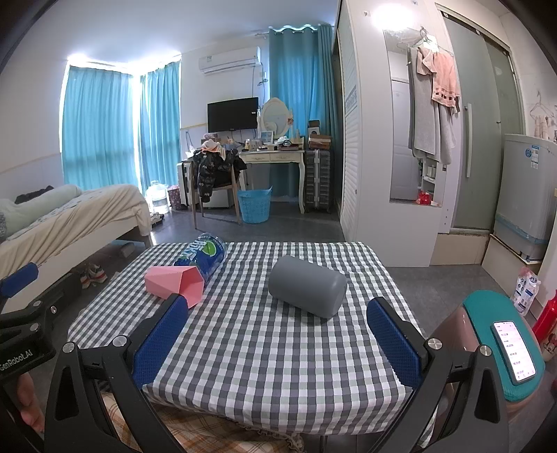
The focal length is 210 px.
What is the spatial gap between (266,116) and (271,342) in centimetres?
272.1

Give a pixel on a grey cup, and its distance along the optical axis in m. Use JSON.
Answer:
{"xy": [308, 291], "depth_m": 0.285}

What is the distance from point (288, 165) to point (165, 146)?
2.126m

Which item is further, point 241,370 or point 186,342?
point 186,342

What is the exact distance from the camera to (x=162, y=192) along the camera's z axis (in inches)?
105.42

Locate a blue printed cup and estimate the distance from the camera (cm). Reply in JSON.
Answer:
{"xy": [205, 254], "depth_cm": 37.6}

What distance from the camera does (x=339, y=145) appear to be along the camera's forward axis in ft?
7.649

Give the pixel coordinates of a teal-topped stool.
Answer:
[487,313]

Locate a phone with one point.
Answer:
(514, 350)

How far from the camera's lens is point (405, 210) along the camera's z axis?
114.8cm

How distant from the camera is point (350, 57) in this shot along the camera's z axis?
102.8 cm

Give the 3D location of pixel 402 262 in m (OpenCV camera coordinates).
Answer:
(0.855, 0.196, 1.297)

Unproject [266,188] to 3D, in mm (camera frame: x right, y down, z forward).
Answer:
(-168, -625, 2868)

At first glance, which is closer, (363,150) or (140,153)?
(363,150)

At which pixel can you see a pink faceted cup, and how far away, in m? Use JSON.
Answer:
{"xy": [173, 282], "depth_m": 0.289}

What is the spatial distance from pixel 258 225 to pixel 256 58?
2.233m

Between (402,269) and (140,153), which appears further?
(140,153)

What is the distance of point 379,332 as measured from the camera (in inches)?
3.43

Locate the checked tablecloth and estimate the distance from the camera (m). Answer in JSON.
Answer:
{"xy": [278, 348], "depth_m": 0.249}

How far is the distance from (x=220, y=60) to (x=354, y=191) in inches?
103.25

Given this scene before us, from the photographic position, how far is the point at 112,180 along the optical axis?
100.75 inches

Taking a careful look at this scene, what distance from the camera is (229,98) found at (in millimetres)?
2487

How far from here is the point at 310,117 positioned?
2426 millimetres
